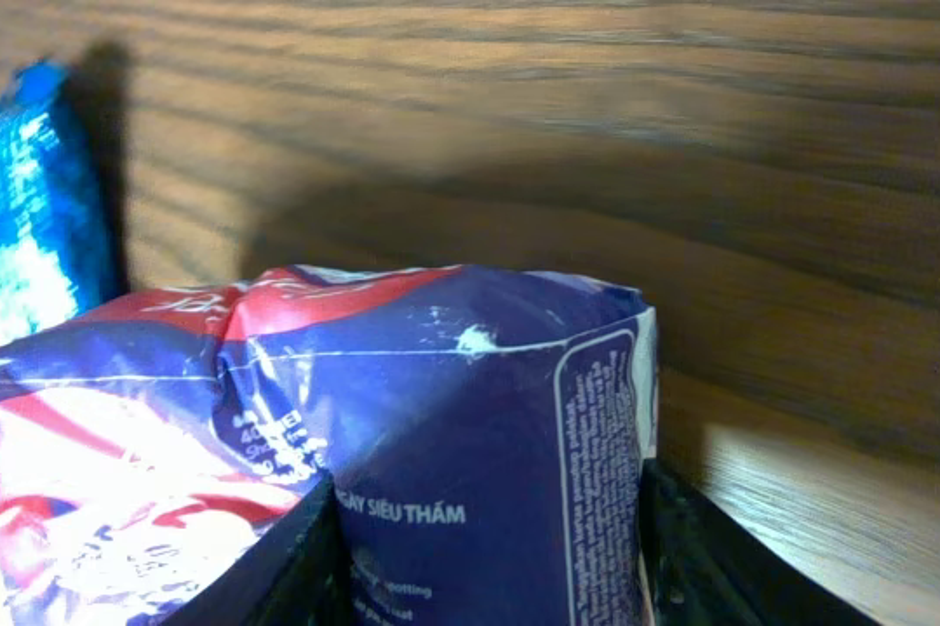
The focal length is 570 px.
As far as I can tell, the purple pack is seven centimetres from the camera.
